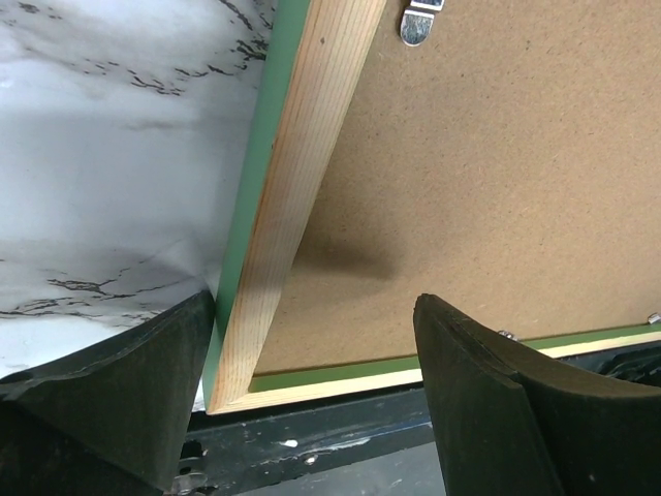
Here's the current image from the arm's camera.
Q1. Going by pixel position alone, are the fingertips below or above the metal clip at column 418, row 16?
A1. below

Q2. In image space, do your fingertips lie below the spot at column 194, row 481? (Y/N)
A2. N

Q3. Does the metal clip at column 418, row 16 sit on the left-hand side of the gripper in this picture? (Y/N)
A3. N

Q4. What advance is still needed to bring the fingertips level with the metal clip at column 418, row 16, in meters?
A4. 0.026 meters

